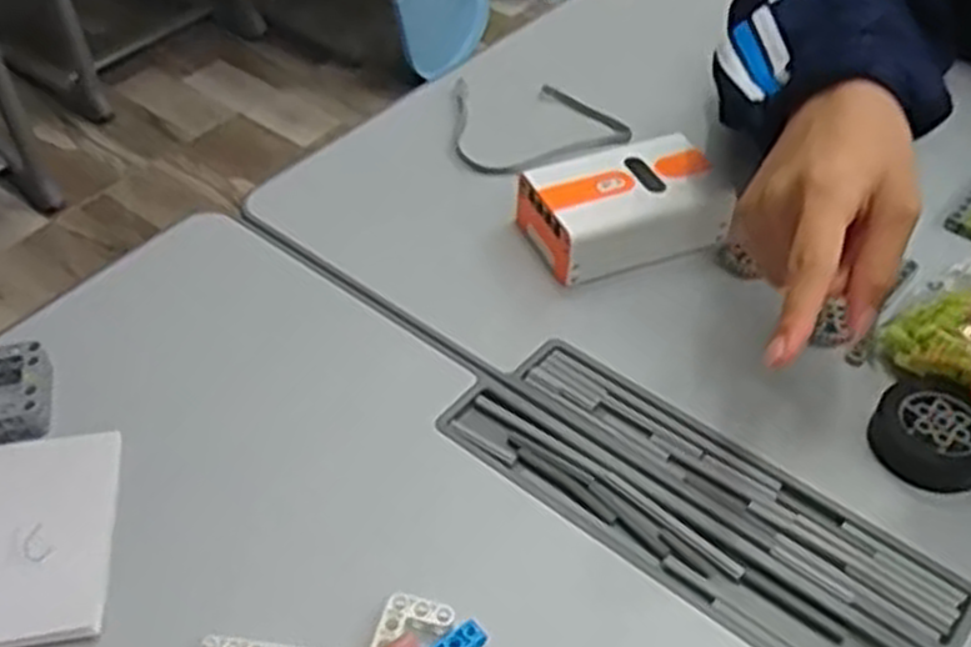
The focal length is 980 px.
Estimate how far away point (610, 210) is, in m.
0.58
